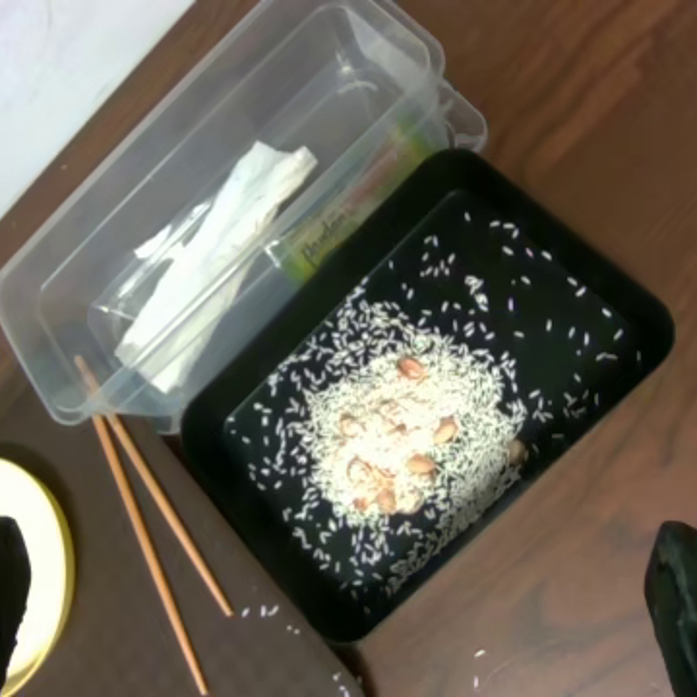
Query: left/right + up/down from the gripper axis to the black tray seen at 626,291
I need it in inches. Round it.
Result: right by 7 / down by 2
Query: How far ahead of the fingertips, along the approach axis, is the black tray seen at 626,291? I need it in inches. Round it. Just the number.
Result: 11
